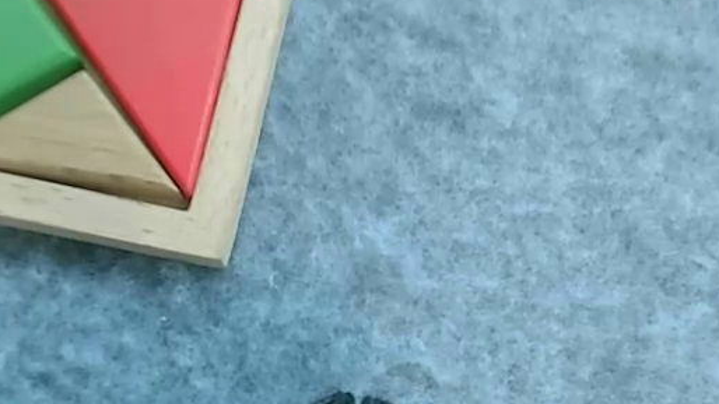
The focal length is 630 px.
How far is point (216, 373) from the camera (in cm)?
13.7
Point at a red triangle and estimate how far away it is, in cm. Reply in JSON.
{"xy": [151, 18], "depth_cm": 13.9}
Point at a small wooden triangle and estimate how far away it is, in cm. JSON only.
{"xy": [67, 137], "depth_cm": 13.4}
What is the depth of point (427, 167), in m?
0.155
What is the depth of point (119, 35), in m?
0.138
